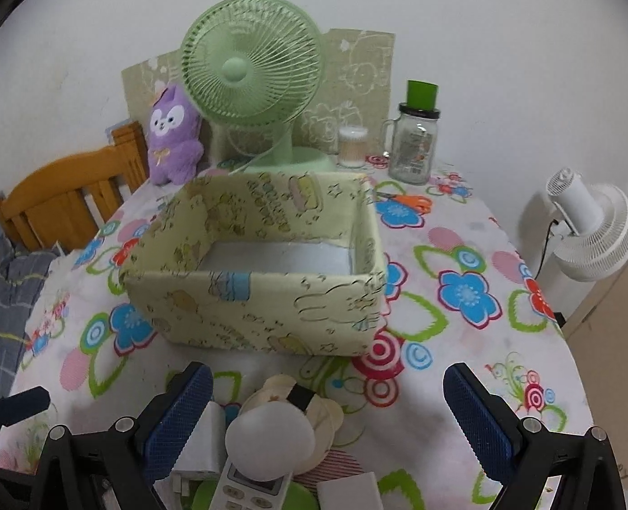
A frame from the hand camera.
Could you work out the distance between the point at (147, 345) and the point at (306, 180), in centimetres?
~23.5 centimetres
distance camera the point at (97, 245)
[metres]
~0.379 metres
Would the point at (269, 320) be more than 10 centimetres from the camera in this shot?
yes
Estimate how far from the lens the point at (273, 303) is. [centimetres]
~17.3 centimetres
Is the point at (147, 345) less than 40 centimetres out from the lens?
yes
